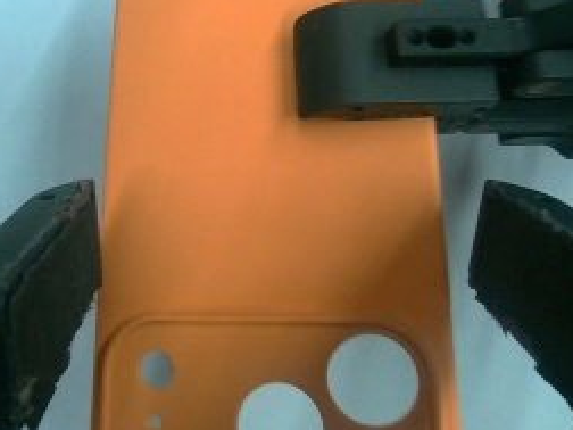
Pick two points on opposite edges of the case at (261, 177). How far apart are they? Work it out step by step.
Physical span ≈ 5.8 cm
Opposite edges: (105, 177), (439, 177)
Span in pixels = 439 - 105 = 334 px
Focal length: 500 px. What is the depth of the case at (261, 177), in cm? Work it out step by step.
Depth = focal length * physical span / span in pixels = 500 * 5.8 / 334 = 8.7 cm
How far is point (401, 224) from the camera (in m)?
0.083
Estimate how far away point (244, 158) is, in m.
0.086
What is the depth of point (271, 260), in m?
0.083
